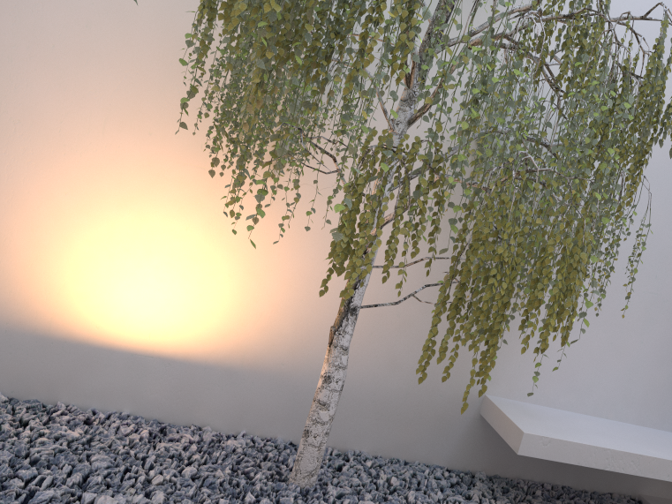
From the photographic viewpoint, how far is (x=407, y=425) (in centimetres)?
377

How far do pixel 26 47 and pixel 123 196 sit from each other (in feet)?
2.25

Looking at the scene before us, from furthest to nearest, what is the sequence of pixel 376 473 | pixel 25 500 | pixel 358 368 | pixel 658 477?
pixel 358 368, pixel 376 473, pixel 658 477, pixel 25 500

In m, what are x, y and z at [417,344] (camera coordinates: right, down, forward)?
(0.40, 0.46, 3.75)

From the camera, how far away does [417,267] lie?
3.72 metres

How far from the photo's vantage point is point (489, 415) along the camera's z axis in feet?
11.9

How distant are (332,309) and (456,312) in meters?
1.42

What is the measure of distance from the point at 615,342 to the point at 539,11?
208cm

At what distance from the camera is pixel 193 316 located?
3679 millimetres

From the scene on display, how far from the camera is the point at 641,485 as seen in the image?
12.7 feet

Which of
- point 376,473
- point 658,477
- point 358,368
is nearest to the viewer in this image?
point 658,477

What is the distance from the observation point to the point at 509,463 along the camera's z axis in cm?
382

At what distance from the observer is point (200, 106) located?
362 centimetres

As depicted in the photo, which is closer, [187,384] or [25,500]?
[25,500]

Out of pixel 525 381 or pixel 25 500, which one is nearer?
pixel 25 500

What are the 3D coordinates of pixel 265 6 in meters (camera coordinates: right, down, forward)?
(-0.17, -0.60, 1.99)

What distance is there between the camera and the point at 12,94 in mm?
3582

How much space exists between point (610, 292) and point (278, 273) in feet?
5.60

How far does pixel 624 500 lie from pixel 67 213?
3.05m

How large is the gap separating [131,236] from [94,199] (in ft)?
0.68

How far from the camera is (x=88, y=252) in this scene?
3.64 meters

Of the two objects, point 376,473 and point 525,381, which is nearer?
point 376,473

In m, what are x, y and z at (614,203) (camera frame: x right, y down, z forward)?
(0.91, -0.17, 2.39)
